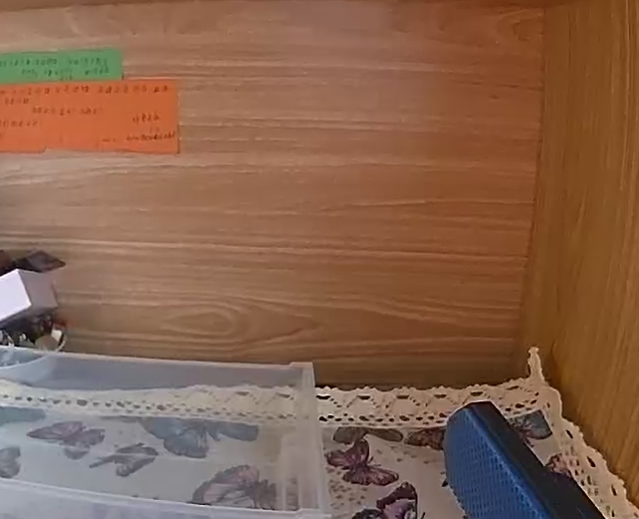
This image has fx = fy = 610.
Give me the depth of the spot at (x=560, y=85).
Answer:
18.2 in
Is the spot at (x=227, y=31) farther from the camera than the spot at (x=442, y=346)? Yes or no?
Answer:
no
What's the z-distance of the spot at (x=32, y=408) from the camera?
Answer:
17.6 in
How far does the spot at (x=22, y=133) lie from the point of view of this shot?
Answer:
19.0 in
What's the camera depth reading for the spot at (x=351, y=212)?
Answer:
20.7 in
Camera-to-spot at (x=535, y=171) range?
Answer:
20.6 in
